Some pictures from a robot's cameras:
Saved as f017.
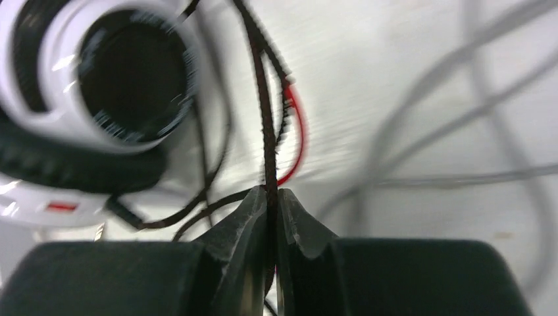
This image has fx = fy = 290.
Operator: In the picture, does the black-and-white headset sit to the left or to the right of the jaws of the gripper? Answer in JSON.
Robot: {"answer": "left"}
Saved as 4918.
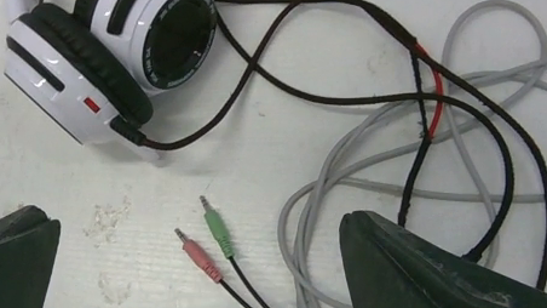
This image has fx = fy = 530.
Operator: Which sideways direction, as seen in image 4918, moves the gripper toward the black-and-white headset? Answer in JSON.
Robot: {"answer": "left"}
